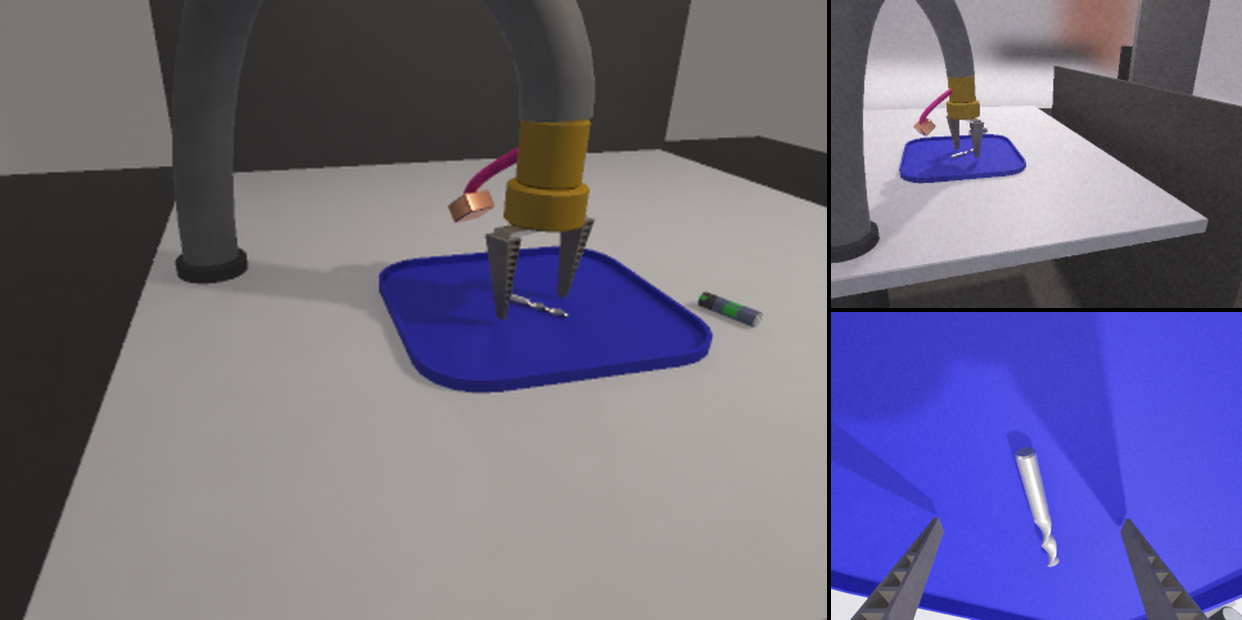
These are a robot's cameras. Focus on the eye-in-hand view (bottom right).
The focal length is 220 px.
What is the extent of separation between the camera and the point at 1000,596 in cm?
19.1

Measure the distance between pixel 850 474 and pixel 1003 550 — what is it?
9.7cm

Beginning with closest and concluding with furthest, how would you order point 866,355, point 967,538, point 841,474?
point 866,355 < point 841,474 < point 967,538

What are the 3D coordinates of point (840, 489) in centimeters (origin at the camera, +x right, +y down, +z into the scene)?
(-10.5, 1.2, 12.0)

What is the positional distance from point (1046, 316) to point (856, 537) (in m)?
0.171

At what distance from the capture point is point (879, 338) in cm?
7.6

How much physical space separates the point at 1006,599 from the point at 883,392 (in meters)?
0.184

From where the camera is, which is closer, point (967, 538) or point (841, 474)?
point (841, 474)

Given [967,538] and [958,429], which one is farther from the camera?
[967,538]

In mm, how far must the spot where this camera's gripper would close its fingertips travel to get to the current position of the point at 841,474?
101

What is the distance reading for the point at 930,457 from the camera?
10.5 cm

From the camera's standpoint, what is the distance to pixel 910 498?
0.402ft

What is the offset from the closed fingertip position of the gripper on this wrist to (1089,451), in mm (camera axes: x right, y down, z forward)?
(26, -40, -25)

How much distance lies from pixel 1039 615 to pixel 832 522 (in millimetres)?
183

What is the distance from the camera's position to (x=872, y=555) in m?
0.159

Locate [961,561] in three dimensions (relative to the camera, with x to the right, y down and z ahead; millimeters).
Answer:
(-53, 69, 160)

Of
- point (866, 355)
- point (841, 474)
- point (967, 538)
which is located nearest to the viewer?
point (866, 355)

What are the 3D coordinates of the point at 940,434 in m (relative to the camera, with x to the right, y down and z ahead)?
(-0.042, -0.014, 0.097)

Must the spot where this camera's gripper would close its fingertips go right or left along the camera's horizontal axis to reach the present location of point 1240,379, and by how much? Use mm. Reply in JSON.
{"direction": "right", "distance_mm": 75}

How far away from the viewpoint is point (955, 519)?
131 mm

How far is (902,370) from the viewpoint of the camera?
0.268 feet

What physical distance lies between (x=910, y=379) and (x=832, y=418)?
4.3 centimetres

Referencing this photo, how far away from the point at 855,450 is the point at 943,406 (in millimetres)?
52

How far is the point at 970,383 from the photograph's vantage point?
83mm

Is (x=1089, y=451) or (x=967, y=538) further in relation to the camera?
(x=967, y=538)

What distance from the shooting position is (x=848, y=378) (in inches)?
3.30

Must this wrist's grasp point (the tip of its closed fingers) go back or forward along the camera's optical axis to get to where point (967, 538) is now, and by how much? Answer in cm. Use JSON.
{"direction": "forward", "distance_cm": 1.8}
